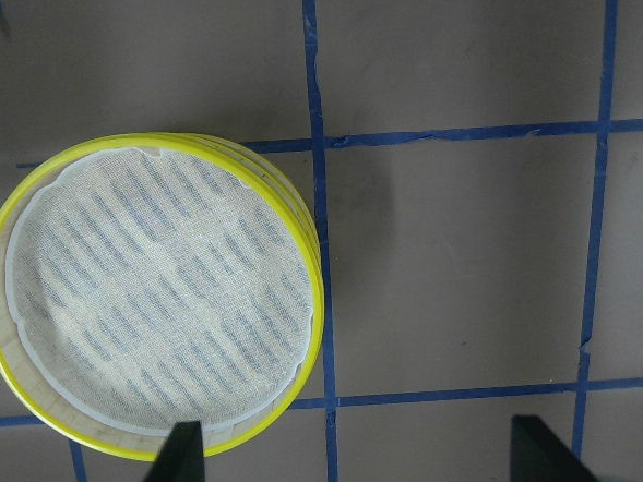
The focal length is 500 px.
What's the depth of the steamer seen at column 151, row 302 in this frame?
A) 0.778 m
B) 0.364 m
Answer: B
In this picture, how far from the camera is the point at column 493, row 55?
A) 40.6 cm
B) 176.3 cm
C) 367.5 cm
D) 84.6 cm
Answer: A
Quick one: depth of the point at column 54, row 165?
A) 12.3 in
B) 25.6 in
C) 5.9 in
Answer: A
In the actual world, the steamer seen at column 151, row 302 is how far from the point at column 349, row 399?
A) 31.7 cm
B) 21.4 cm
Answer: B
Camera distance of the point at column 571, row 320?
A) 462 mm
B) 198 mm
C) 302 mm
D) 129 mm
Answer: A
